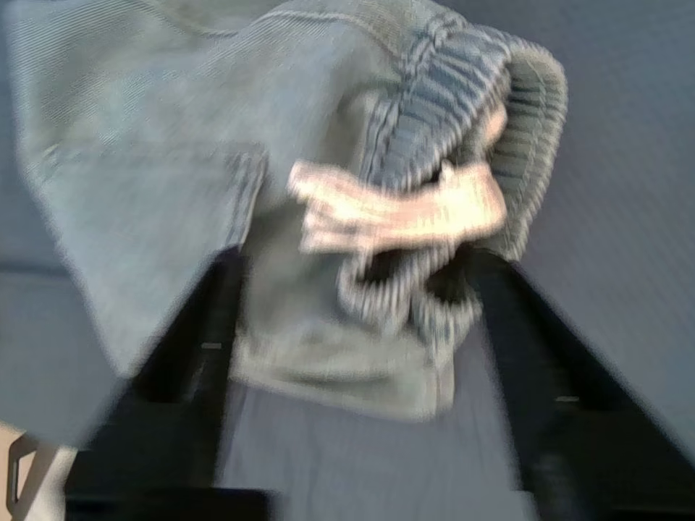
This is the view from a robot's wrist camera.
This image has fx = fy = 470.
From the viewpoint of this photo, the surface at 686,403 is 26.5 cm away.
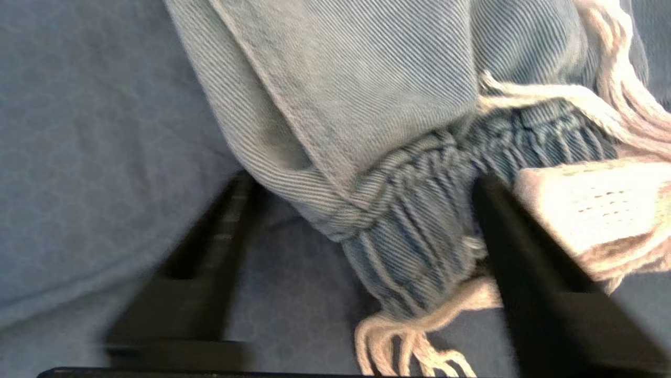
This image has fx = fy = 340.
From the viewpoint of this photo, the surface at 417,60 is 10.8 cm away.
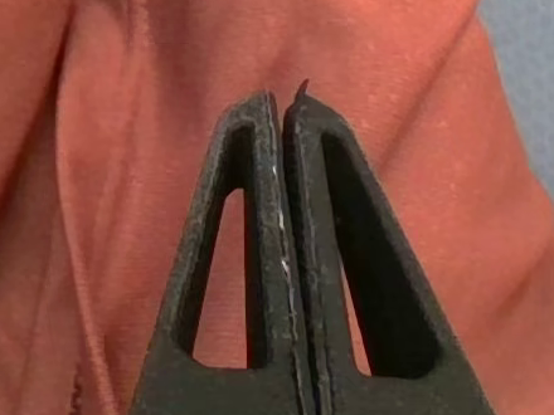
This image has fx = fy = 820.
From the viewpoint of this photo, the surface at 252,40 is 20.6 cm away.
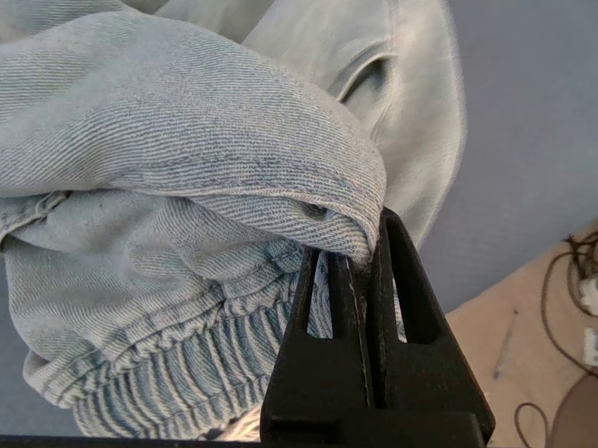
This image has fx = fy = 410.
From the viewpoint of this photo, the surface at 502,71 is 29.3 cm away.
